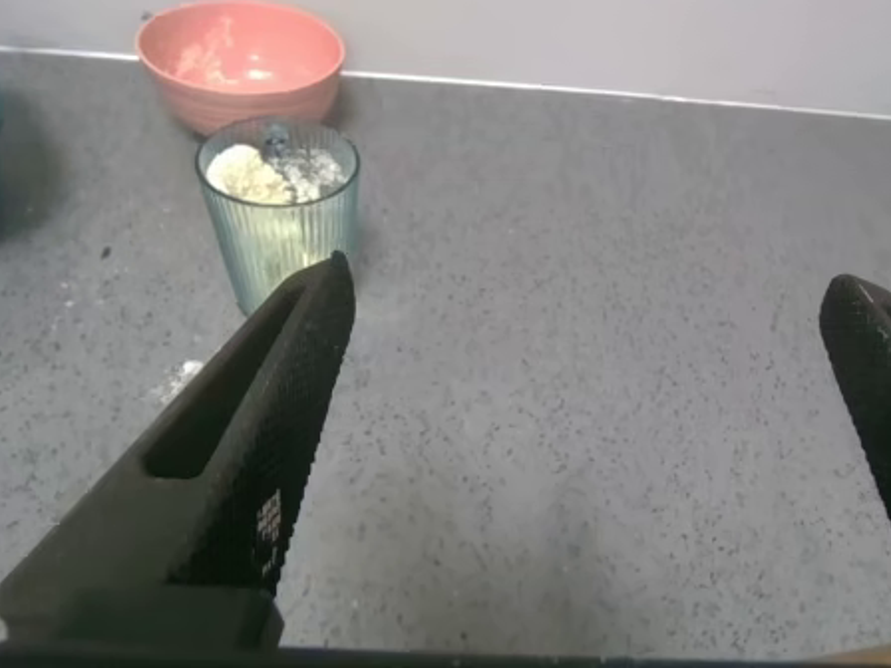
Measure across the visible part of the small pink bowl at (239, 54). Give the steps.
True size ≈ 14.2 cm
Opposite edges: (151, 74), (343, 50)
Size in pixels = sqrt((343 - 151)^2 + (74 - 50)^2) = 193 px
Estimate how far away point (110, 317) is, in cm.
38.8
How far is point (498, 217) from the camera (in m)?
0.52
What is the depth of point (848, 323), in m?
0.11
